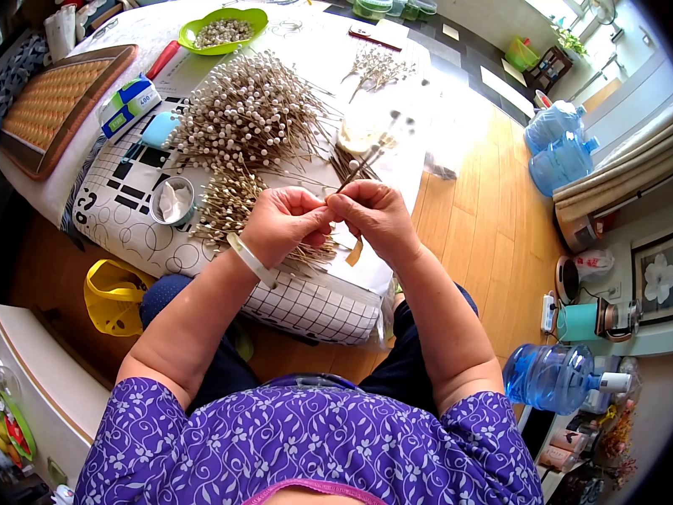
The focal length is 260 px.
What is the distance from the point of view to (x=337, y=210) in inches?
10.85

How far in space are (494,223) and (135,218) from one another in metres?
1.223

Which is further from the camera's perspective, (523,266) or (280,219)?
(523,266)

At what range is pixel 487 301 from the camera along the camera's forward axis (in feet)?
2.931

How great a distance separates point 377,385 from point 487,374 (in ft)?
0.659

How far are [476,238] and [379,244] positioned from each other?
2.750 feet

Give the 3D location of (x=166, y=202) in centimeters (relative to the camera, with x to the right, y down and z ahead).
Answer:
(-27.5, -8.2, 34.8)

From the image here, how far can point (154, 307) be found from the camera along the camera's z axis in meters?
0.278

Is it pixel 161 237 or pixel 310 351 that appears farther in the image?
pixel 310 351

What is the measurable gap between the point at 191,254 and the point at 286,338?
17.91 inches

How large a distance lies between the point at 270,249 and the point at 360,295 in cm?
19.7

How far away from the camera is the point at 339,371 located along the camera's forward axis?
2.497 ft

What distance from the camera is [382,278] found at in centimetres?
42.3

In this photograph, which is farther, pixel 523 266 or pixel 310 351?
pixel 523 266

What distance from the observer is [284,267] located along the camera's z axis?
1.257ft

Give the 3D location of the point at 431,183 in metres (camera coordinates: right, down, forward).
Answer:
(0.379, -0.272, 0.955)

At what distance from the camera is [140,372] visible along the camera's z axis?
0.199m

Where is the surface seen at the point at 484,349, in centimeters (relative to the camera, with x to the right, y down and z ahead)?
(19.3, 12.5, 27.7)

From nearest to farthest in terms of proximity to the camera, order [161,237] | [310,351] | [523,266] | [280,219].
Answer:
[280,219] → [161,237] → [310,351] → [523,266]

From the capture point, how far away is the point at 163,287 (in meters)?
0.296

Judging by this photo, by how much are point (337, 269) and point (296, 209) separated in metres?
0.141

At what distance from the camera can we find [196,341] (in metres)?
0.236

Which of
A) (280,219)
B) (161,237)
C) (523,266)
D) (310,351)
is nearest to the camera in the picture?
(280,219)
